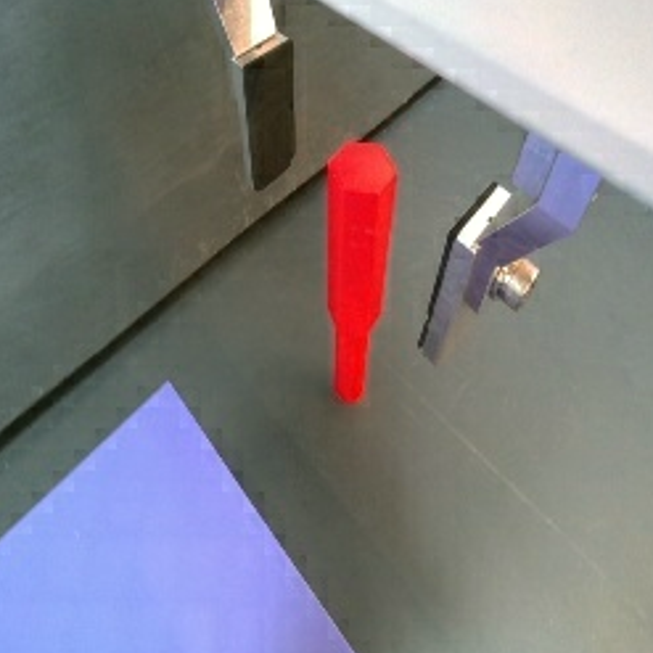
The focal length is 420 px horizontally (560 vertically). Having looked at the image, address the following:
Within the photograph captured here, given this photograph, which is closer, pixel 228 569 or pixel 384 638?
pixel 228 569

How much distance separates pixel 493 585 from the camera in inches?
6.57

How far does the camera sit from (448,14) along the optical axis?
0.227 ft

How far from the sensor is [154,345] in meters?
0.224

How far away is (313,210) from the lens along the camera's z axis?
0.275 meters

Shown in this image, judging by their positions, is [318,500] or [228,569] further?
[318,500]

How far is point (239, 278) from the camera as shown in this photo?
0.247 m

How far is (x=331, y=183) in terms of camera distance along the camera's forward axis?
134 millimetres

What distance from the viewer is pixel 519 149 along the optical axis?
12.03 inches

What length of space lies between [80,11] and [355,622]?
250 millimetres

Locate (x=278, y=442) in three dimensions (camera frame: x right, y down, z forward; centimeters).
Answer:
(-2.3, 4.1, 19.7)

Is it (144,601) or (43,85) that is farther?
(43,85)

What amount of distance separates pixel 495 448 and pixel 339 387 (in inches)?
3.00

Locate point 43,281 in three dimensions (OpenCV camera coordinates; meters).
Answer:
(-0.138, -0.017, 0.198)

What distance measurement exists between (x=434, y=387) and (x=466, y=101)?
212 mm

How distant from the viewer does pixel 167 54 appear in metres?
0.227

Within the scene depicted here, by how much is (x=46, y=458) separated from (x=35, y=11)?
0.527ft

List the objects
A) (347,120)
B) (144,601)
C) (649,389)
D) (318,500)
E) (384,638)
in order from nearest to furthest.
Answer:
1. (144,601)
2. (384,638)
3. (318,500)
4. (649,389)
5. (347,120)

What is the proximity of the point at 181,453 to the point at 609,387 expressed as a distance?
0.674 ft

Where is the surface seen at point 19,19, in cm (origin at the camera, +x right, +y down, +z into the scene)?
(-14.5, -10.9, 19.2)

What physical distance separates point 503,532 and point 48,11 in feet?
0.915

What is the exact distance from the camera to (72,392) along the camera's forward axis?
0.210 m

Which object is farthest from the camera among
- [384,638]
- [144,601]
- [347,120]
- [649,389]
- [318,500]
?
[347,120]
